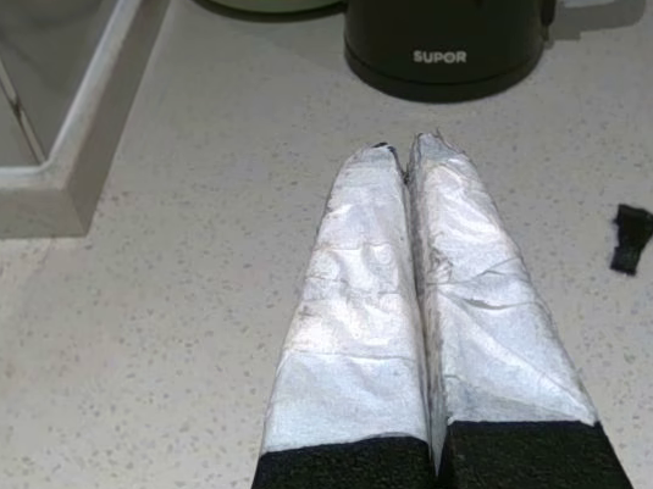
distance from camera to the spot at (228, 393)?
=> 0.399 m.
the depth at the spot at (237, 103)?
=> 0.560 m.
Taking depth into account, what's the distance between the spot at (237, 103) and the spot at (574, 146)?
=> 0.232 m.
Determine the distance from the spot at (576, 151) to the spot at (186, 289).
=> 0.254 m.
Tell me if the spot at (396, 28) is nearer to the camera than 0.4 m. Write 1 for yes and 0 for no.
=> 0
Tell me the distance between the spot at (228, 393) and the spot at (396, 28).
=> 0.249 m.
